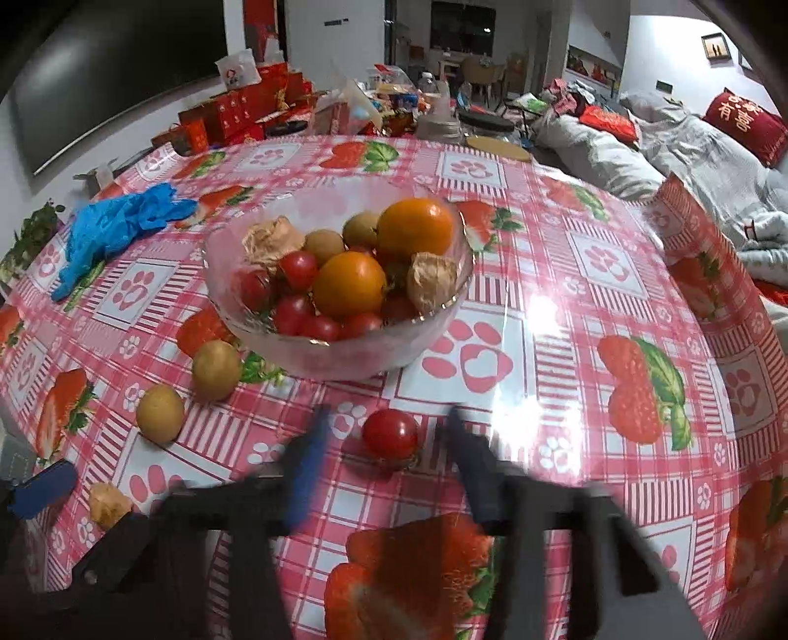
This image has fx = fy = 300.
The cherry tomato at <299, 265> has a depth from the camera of 13.5 centimeters.
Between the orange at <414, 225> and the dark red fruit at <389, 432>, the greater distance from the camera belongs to the orange.
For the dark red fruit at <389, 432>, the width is 2.1 centimeters.
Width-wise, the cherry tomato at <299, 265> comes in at 1.7 centimeters.
